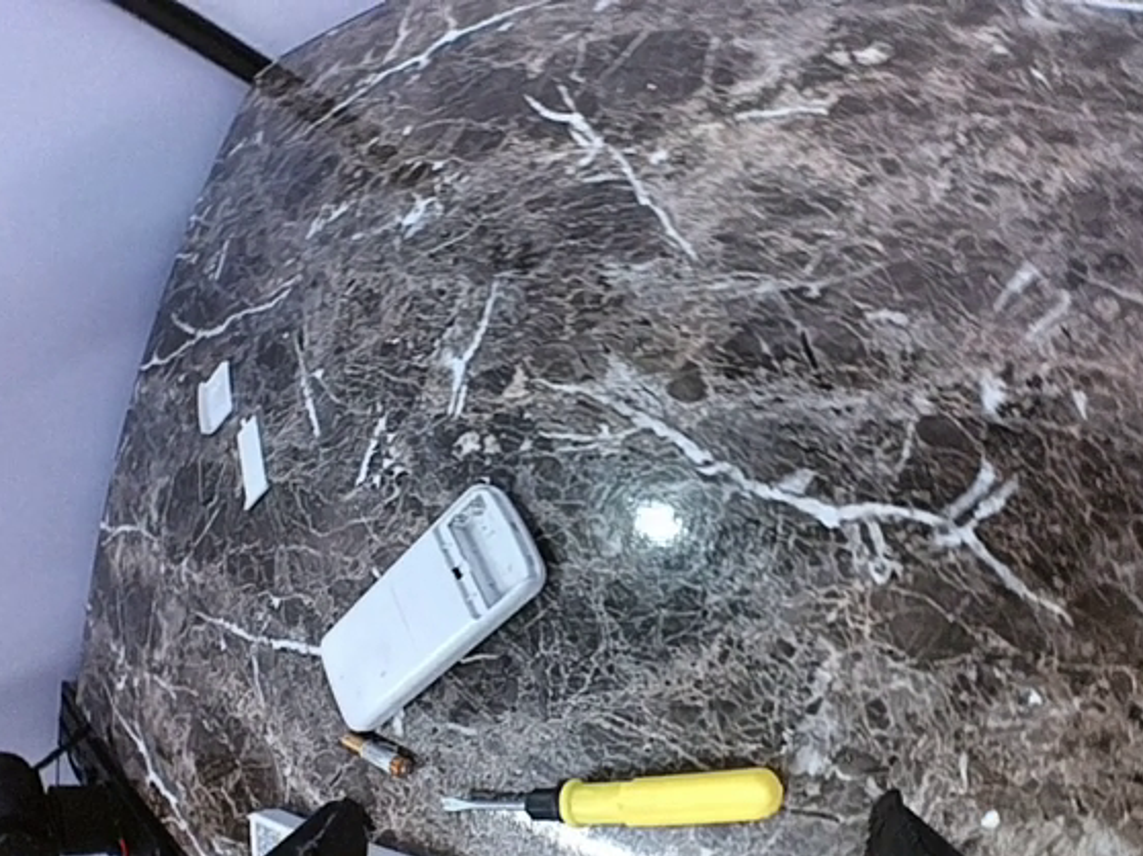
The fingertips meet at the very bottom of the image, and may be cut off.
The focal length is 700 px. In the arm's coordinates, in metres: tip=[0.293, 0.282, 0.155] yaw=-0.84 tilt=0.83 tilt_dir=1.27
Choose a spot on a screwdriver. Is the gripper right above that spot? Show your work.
Screwdriver: pixel (744, 793)
Where the gripper would land: (830, 738)
Offset right in the picture ≈ -0.025 m
Offset up in the picture ≈ -0.016 m
Picture right, in the arm's axes = (cos(yaw), sin(yaw)) = (cos(-0.84), sin(-0.84)) = (0.667, -0.745)
Picture up, in the arm's axes = (-sin(yaw), cos(yaw)) = (0.745, 0.667)
Move = offset right × picture right + offset up × picture up = -0.025 × (0.667, -0.745) + (-0.016) × (0.745, 0.667) = (-0.029, 0.008) m
New position = tip + move = (0.293, 0.282) + (-0.029, 0.008) = (0.264, 0.290) m
Length of the move = √((-0.029)² + 0.008²) = 0.030 m
Lined up (within 0.02 m)? 0.030 ≥ 0.02, so no
